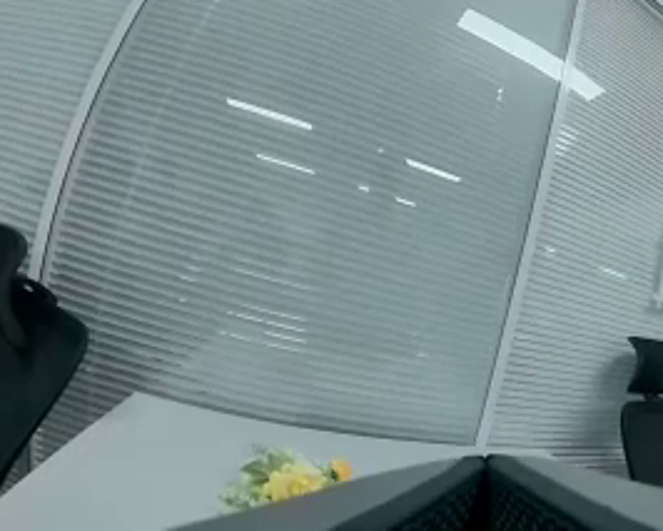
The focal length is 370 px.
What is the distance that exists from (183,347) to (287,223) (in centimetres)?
34.4

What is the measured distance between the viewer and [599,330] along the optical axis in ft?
2.821

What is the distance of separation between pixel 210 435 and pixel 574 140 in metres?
1.124

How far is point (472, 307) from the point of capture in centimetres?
85.3

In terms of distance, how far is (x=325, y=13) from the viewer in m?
0.851

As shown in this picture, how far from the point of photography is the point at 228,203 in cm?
84.4

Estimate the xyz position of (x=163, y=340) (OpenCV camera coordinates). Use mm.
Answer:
(-364, 153, 840)

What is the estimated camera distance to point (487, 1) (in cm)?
86.4

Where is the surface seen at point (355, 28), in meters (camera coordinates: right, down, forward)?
(0.020, -0.566, 0.852)

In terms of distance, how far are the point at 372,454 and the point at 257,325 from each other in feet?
1.180

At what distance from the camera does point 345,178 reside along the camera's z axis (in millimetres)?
849

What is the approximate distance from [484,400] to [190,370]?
681 millimetres

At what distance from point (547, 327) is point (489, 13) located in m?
0.889

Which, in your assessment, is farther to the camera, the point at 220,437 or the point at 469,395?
the point at 469,395

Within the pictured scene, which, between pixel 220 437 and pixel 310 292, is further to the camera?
pixel 310 292

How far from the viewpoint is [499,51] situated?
0.861 m

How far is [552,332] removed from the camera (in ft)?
2.803

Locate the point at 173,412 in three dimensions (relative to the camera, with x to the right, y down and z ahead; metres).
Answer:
(-0.333, 0.286, 0.776)

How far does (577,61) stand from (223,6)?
0.964m

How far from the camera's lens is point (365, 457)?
72.2 cm
